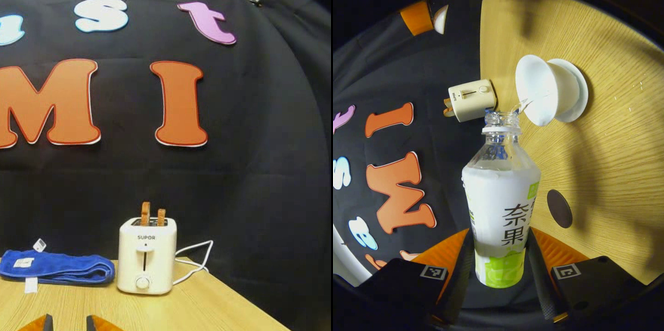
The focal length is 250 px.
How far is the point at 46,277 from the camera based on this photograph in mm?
463

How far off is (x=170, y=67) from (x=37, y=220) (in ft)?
2.205

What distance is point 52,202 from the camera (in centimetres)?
62.4

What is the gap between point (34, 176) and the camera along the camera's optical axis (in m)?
0.619

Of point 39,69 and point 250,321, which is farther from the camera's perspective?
point 39,69

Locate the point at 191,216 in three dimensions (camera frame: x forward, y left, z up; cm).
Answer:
(69.1, -8.1, -16.1)

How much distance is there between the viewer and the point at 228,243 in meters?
0.689

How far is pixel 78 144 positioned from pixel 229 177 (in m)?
0.444

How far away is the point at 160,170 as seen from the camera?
26.83 inches

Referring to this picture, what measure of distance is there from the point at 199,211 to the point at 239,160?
0.693 feet

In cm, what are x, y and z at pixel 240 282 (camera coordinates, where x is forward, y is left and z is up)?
(67.5, -27.8, -38.6)

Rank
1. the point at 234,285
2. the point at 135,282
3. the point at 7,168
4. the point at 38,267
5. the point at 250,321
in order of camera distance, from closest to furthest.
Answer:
the point at 250,321 → the point at 135,282 → the point at 38,267 → the point at 7,168 → the point at 234,285

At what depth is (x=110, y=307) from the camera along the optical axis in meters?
0.371

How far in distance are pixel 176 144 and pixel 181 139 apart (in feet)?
0.071

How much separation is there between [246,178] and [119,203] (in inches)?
15.38

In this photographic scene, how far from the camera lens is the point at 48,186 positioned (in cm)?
62.5

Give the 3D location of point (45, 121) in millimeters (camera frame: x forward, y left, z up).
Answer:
(636, 336, 156)

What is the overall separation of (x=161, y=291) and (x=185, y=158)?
0.399 meters

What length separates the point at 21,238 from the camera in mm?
597

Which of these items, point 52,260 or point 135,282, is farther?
point 52,260

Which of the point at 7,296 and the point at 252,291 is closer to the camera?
the point at 7,296

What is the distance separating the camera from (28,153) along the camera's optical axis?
620 millimetres

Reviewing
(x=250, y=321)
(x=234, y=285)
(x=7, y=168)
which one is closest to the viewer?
(x=250, y=321)
